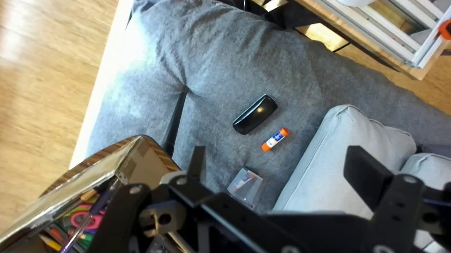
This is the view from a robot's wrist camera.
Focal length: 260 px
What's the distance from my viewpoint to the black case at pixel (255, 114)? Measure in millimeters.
817 millimeters
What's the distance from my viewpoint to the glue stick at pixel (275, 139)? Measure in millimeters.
850 millimeters
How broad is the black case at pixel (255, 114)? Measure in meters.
0.064 meters
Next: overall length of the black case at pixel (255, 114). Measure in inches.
6.1 inches
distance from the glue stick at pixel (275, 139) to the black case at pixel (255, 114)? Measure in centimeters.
11.1 centimeters
